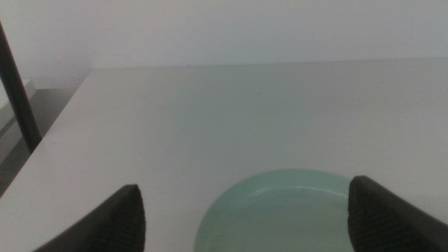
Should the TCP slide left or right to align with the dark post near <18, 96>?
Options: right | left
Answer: left
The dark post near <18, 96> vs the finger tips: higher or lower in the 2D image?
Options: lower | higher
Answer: higher
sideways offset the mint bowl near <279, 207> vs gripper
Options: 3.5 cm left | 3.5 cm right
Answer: 3.5 cm right
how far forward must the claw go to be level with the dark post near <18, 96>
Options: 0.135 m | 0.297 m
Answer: 0.297 m
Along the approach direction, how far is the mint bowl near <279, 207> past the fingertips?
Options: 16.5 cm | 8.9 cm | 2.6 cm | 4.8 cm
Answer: 16.5 cm
